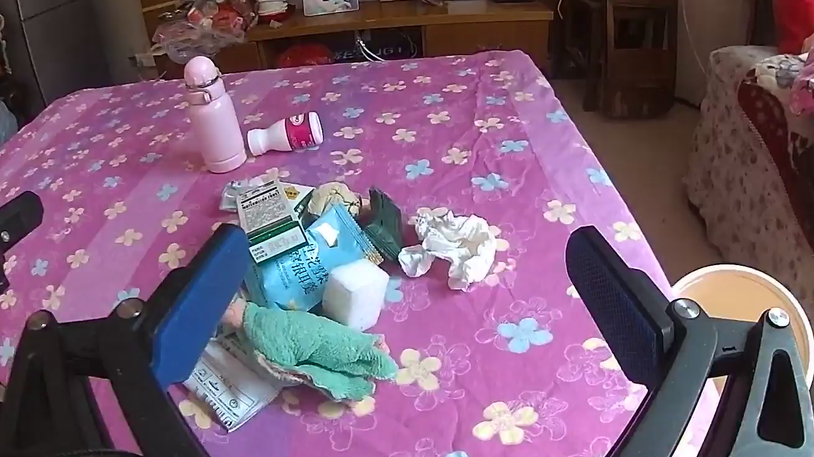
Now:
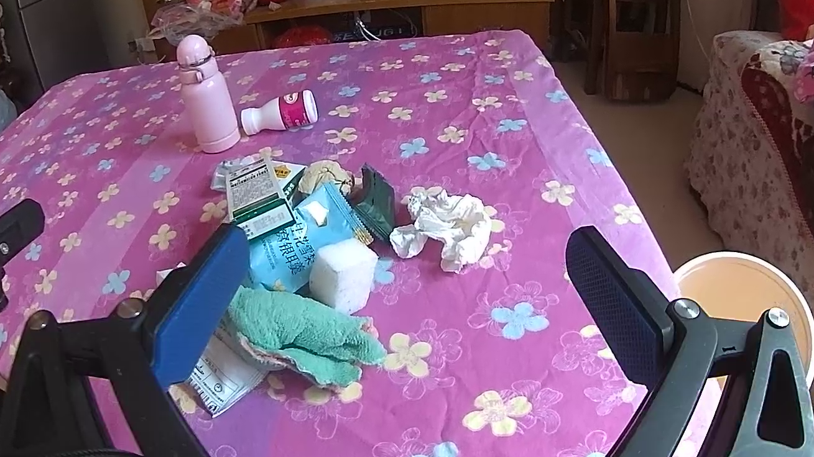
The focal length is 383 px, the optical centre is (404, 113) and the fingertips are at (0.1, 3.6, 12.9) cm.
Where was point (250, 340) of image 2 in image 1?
[267, 358]
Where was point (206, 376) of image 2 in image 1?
[221, 392]
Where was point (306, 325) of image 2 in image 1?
[322, 342]
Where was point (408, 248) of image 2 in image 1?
[416, 267]
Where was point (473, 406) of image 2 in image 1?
[482, 416]
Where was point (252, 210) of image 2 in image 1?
[266, 232]
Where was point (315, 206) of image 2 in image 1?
[326, 228]
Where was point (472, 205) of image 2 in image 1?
[477, 225]
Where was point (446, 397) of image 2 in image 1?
[457, 408]
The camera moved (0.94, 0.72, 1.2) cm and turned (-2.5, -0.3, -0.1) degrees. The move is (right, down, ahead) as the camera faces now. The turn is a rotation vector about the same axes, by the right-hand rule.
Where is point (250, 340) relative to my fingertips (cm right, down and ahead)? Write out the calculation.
Same point in image 1: (267, 358)
Lens distortion: too large to triangulate
Depth by eye ≈ 20.5 cm
Right of the camera ≈ -10.1 cm
Down from the camera ≈ 15.0 cm
From the fingertips = (right, down, depth) - fingertips = (-10.1, 15.0, 20.5) - (0.1, 3.6, 12.9) = (-10.2, 11.4, 7.6) cm
Between the fingers? no
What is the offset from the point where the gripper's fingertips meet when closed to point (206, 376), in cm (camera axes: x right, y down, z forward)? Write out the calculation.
Same point in image 1: (221, 392)
Lens distortion: too large to triangulate
Depth by eye ≈ 20.6 cm
Right of the camera ≈ -14.8 cm
Down from the camera ≈ 19.6 cm
From the fingertips = (right, down, depth) - fingertips = (-14.8, 19.6, 20.6) - (0.1, 3.6, 12.9) = (-14.9, 16.0, 7.7) cm
Between the fingers? no
